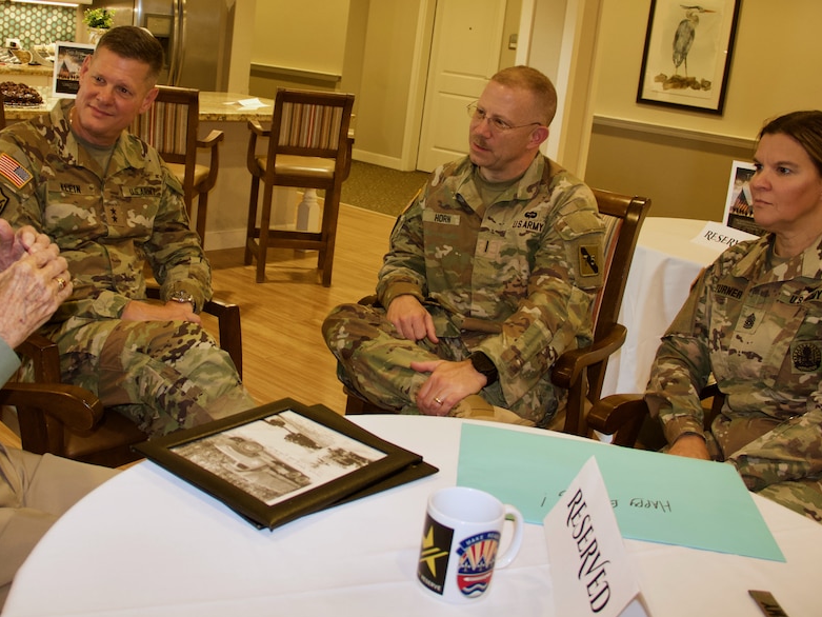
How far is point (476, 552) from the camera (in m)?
1.118
